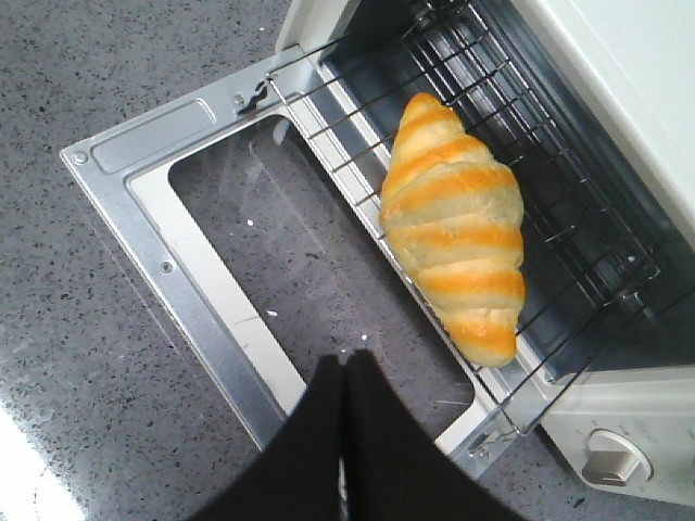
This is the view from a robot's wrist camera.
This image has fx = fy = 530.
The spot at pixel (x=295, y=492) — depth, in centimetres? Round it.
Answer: 7 centimetres
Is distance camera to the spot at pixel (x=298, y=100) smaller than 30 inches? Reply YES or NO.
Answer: YES
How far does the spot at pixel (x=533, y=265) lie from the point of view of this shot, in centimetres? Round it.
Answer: 36 centimetres
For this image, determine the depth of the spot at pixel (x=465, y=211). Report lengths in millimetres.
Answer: 261 millimetres
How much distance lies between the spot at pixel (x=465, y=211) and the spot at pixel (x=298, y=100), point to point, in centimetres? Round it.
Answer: 14 centimetres
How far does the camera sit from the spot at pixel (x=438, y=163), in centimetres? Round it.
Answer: 27 centimetres
